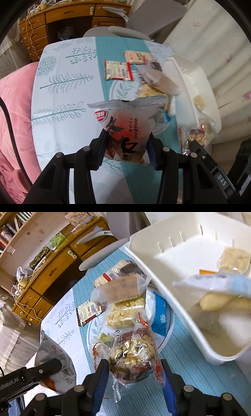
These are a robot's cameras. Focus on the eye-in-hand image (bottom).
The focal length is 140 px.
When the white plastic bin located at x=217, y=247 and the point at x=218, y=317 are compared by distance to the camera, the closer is the point at x=218, y=317.
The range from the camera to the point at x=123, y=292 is 24 cm.
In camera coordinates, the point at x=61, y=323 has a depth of 41 cm.
